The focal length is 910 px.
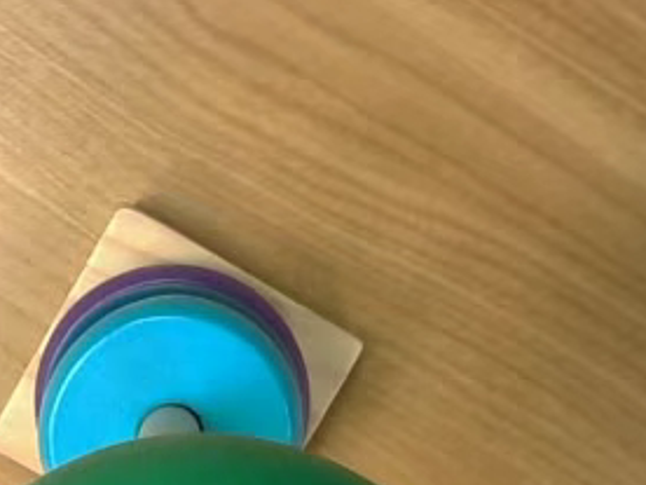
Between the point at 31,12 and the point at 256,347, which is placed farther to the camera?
the point at 31,12

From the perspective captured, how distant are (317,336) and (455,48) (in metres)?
0.099

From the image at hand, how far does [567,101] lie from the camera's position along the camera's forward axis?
30.1 cm

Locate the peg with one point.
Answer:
(169, 422)

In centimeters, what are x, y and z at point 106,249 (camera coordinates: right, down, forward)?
(-6.3, 0.2, 26.0)

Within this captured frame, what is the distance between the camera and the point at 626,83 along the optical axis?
30.4 cm

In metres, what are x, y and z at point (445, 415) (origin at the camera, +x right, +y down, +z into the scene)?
(0.039, 0.056, 0.297)

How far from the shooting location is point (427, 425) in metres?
0.296

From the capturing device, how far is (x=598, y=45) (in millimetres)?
302

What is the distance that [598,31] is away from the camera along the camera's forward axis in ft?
0.990

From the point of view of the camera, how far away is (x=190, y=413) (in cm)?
20.6

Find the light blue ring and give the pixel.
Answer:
[169,361]

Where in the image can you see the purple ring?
[150, 277]

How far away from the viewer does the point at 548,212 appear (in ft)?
0.987

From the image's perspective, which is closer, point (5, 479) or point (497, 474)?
point (5, 479)

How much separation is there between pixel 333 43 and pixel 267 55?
0.067ft

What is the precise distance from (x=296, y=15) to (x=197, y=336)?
0.121 metres

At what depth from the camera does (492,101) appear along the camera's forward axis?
0.975ft

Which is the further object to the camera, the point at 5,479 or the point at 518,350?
the point at 518,350

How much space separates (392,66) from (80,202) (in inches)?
4.11
